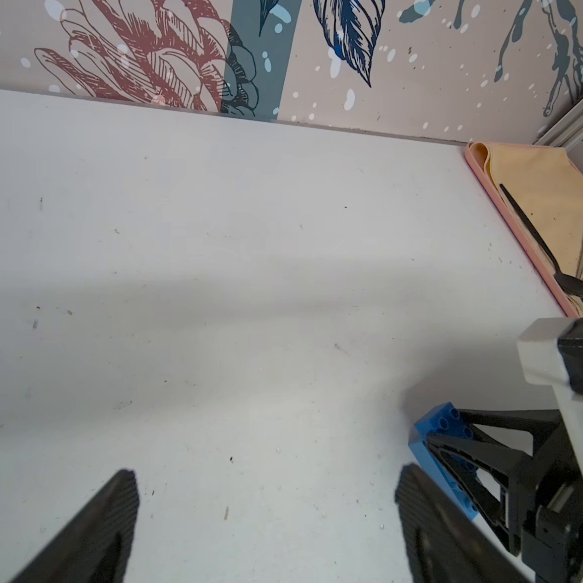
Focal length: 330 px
- How far does the hand need to go straight ahead to be even with the blue lego brick at pixel (443, 420)? Roughly is fine.
- 133mm
- Left or right of the claw is the blue lego brick at pixel (443, 420)?
- right
